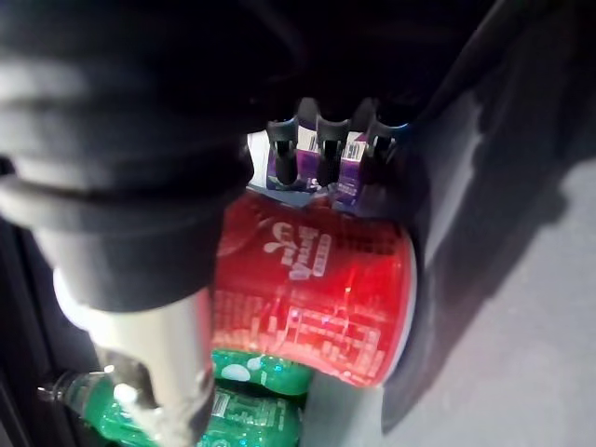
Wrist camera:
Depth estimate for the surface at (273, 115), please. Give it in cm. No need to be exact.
The distance between the lens and the surface at (273, 115) is 12 cm.
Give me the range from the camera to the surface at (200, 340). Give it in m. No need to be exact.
In camera coordinates, the surface at (200, 340) has a depth of 0.07 m.
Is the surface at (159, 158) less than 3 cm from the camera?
Nope
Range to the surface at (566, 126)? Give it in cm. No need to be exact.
The surface at (566, 126) appears at a camera distance of 5 cm.
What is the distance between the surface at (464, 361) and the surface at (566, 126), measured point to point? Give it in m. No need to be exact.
Measured point to point, the surface at (464, 361) and the surface at (566, 126) are 0.05 m apart.
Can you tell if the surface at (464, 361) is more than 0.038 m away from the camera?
Yep
